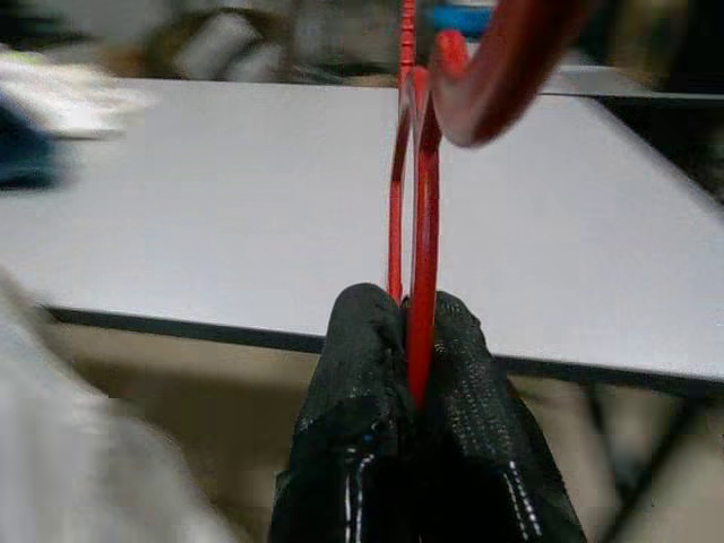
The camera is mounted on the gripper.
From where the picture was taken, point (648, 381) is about 279 millimetres away.
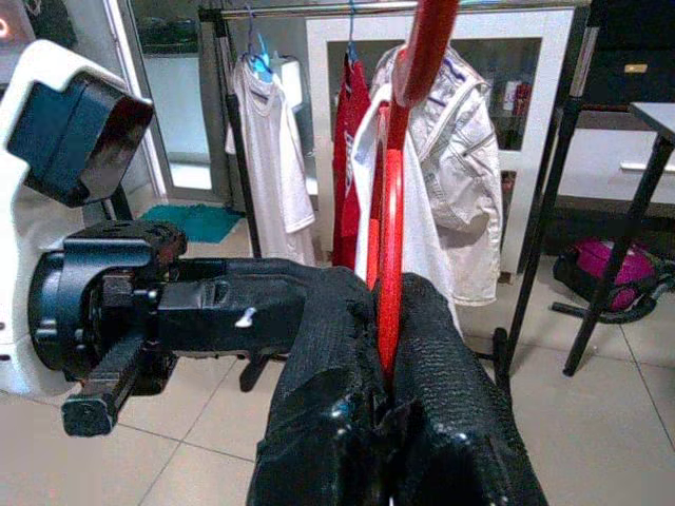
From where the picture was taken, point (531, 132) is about 1087 millimetres away.
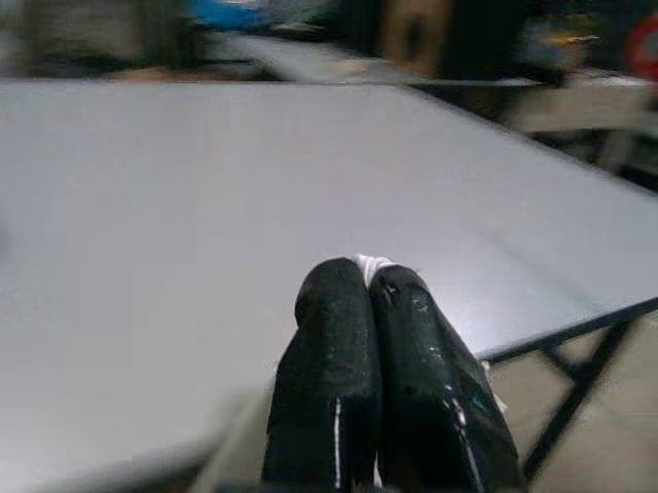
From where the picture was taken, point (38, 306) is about 234 millimetres away.
